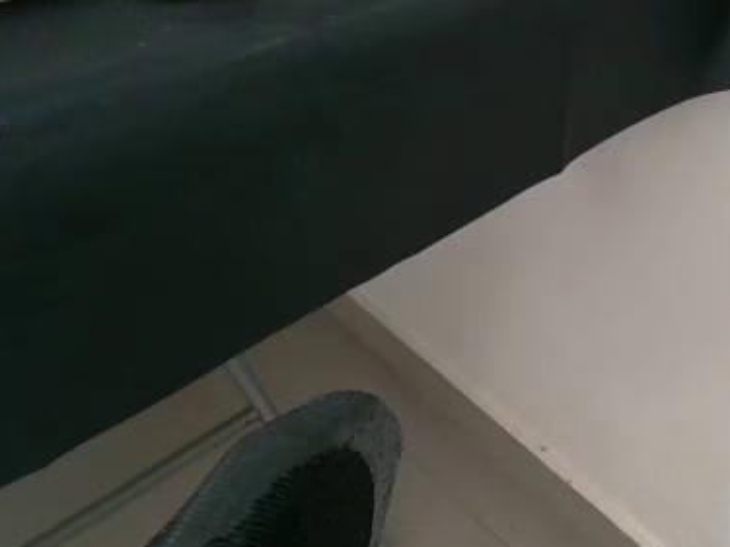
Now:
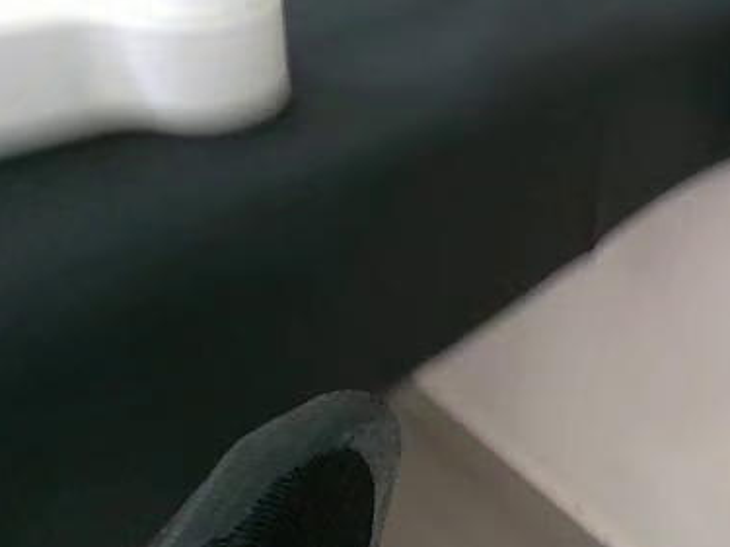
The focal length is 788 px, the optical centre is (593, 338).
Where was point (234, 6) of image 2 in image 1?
out of view
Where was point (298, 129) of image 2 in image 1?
out of view
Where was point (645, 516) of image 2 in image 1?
[605, 454]
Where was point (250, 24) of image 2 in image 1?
out of view
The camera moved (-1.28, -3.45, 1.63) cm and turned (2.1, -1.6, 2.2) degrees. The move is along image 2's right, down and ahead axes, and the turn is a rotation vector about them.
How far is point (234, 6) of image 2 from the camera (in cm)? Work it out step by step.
Same point in image 1: out of view, so can't triangulate
Estimated depth ≈ 24.9 cm
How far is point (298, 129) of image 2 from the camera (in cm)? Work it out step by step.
Same point in image 1: out of view, so can't triangulate
Estimated depth ≈ 26.1 cm
